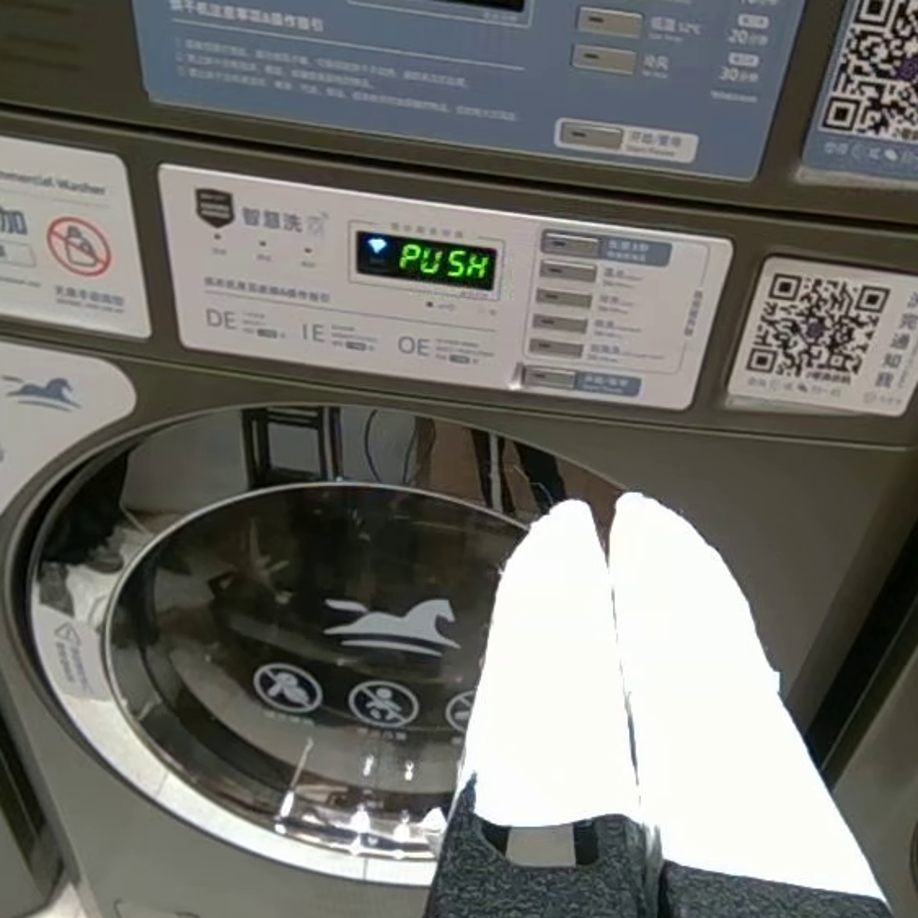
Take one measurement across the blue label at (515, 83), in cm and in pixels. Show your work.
Actual span ≈ 27.8 cm
Edges: (145, 83), (781, 83)
Apparent span = 781 - 145 = 636 px
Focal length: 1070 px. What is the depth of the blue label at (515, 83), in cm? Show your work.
Distance = focal length * actual span / apparent span = 1070 * 27.8 / 636 = 46.8 cm
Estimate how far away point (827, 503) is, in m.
0.639
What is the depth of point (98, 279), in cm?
55.1
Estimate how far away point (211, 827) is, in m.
0.931
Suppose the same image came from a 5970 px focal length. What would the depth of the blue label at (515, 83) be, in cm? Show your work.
Distance = focal length * actual span / apparent span = 5970 * 27.8 / 636 = 261.0 cm
